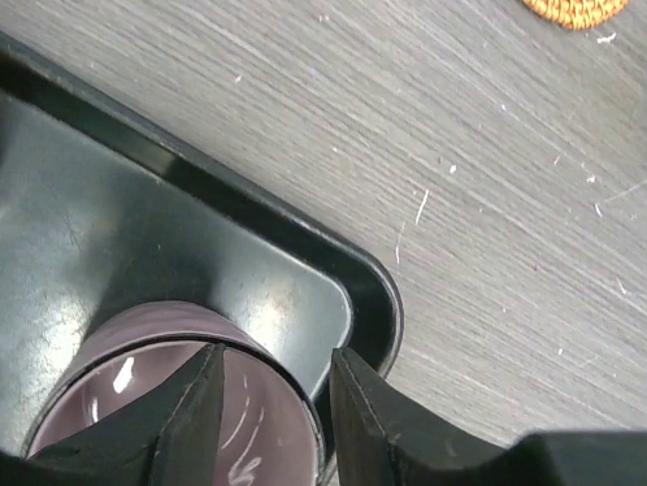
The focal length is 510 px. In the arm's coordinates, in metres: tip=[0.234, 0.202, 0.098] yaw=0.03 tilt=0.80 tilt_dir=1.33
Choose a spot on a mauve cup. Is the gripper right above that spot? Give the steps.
Mauve cup: at (270, 451)
Where the gripper would land: (274, 355)
Error right in the picture ≈ 0.003 m
Error up in the picture ≈ -0.037 m
Picture right, in the arm's axes = (cos(yaw), sin(yaw)) = (cos(0.03), sin(0.03)) = (1.000, 0.030)
Picture up, in the arm's axes = (-sin(yaw), cos(yaw)) = (-0.030, 1.000)
Move = error right · picture right + error up · picture up = 0.003 · (1.000, 0.030) + (-0.037) · (-0.030, 1.000) = (0.004, -0.037) m
New position = tip + move = (0.234, 0.202) + (0.004, -0.037) = (0.238, 0.165) m
Distance to move = √(0.004² + (-0.037)²) = 0.037 m
Lined up (within 0.02 m)? 0.037 ≥ 0.02, so no
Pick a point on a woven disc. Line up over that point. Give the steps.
Woven disc: at (573, 3)
Where the gripper would land: (274, 355)
Error right in the picture ≈ 0.173 m
Error up in the picture ≈ 0.149 m
Picture right, in the arm's axes = (cos(yaw), sin(yaw)) = (cos(0.03), sin(0.03)) = (1.000, 0.030)
Picture up, in the arm's axes = (-sin(yaw), cos(yaw)) = (-0.030, 1.000)
Move = error right · picture right + error up · picture up = 0.173 · (1.000, 0.030) + 0.149 · (-0.030, 1.000) = (0.169, 0.154) m
New position = tip + move = (0.234, 0.202) + (0.169, 0.154) = (0.403, 0.356) m
Distance to move = √(0.169² + 0.154²) = 0.229 m
Already lined up (within 0.02 m)? 0.229 ≥ 0.02, so no
